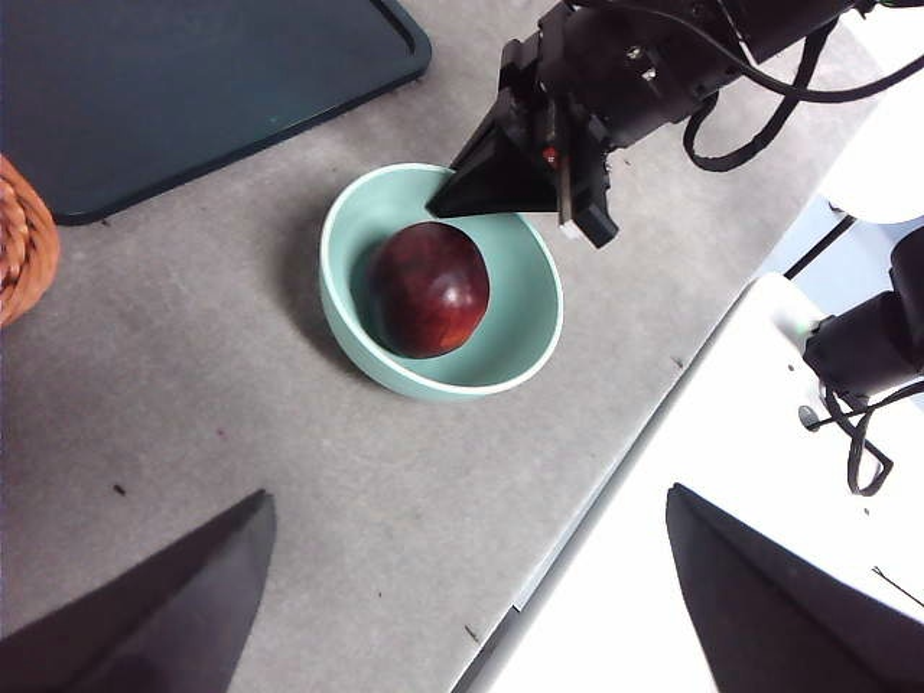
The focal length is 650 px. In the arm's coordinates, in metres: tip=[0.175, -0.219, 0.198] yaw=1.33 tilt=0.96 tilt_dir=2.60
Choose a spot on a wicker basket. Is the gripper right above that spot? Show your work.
Wicker basket: at (19, 238)
Going straight down, the gripper lands at: (303, 632)
Error right in the image ≈ -0.122 m
Error up in the image ≈ 0.106 m
Image right, in the arm's axes = (cos(yaw), sin(yaw)) = (cos(1.33), sin(1.33)) = (0.238, 0.971)
Image up, in the arm's axes = (-sin(yaw), cos(yaw)) = (-0.971, 0.238)
Move = error right * image right + error up * image up = -0.122 * (0.238, 0.971) + 0.106 * (-0.971, 0.238) = (-0.132, -0.093) m
Goal = tip + move = (0.175, -0.219) + (-0.132, -0.093) = (0.043, -0.312) m
Length of the move = sqrt((-0.132)^2 + (-0.093)^2) = 0.161 m
Lined up (within 0.02 m)? 0.161 >= 0.02, so no
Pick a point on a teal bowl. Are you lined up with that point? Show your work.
Teal bowl: at (523, 309)
Going straight down, the gripper lands at: (303, 632)
Error right in the image ≈ 0.086 m
Error up in the image ≈ 0.155 m
Image right, in the arm's axes = (cos(yaw), sin(yaw)) = (cos(1.33), sin(1.33)) = (0.238, 0.971)
Image up, in the arm's axes = (-sin(yaw), cos(yaw)) = (-0.971, 0.238)
Move = error right * image right + error up * image up = 0.086 * (0.238, 0.971) + 0.155 * (-0.971, 0.238) = (-0.130, 0.120) m
Goal = tip + move = (0.175, -0.219) + (-0.130, 0.120) = (0.045, -0.099) m
Length of the move = sqrt((-0.130)^2 + 0.120^2) = 0.177 m
Lined up (within 0.02 m)? 0.177 >= 0.02, so no
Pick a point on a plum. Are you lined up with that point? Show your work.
Plum: at (426, 289)
Going straight down, the gripper lands at: (303, 632)
Error right in the image ≈ 0.025 m
Error up in the image ≈ 0.137 m
Image right, in the arm's axes = (cos(yaw), sin(yaw)) = (cos(1.33), sin(1.33)) = (0.238, 0.971)
Image up, in the arm's axes = (-sin(yaw), cos(yaw)) = (-0.971, 0.238)
Move = error right * image right + error up * image up = 0.025 * (0.238, 0.971) + 0.137 * (-0.971, 0.238) = (-0.127, 0.057) m
Goal = tip + move = (0.175, -0.219) + (-0.127, 0.057) = (0.048, -0.162) m
Length of the move = sqrt((-0.127)^2 + 0.057^2) = 0.139 m
Lined up (within 0.02 m)? 0.139 >= 0.02, so no
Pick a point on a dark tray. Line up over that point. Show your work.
Dark tray: at (173, 101)
Going straight down, the gripper lands at: (303, 632)
Error right in the image ≈ -0.102 m
Error up in the image ≈ 0.242 m
Image right, in the arm's axes = (cos(yaw), sin(yaw)) = (cos(1.33), sin(1.33)) = (0.238, 0.971)
Image up, in the arm's axes = (-sin(yaw), cos(yaw)) = (-0.971, 0.238)
Move = error right * image right + error up * image up = -0.102 * (0.238, 0.971) + 0.242 * (-0.971, 0.238) = (-0.259, -0.041) m
Goal = tip + move = (0.175, -0.219) + (-0.259, -0.041) = (-0.084, -0.260) m
Length of the move = sqrt((-0.259)^2 + (-0.041)^2) = 0.262 m
Lined up to begin with (within 0.02 m)? 0.262 >= 0.02, so no
